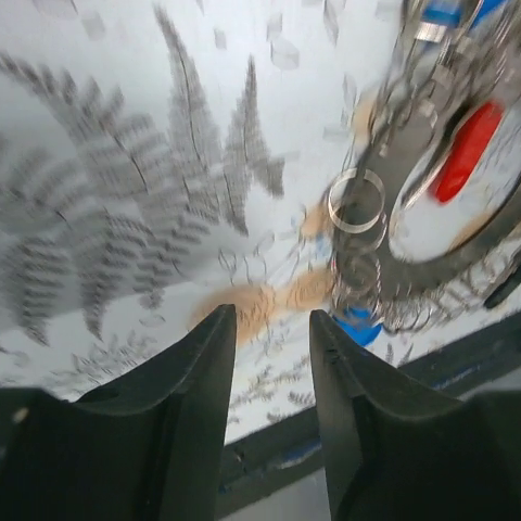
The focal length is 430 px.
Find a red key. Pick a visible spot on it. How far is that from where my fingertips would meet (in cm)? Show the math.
Where the fingertips would meet: pixel (270, 316), depth ≈ 14.9 cm
Red key: pixel (472, 138), depth ≈ 17.1 cm
Ahead = object depth - fingertip depth = 17.1 - 14.9 = 2.2 cm
Right of the fingertips ≈ 8.2 cm
Down from the fingertips ≈ -6.9 cm
Total distance = sqrt(ahead^2 + right^2 + down^2) = sqrt(2.2^2 + 8.2^2 + (-6.9)^2) = 10.9 cm
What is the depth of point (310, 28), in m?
0.12
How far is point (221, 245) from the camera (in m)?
0.16
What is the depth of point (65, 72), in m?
0.10
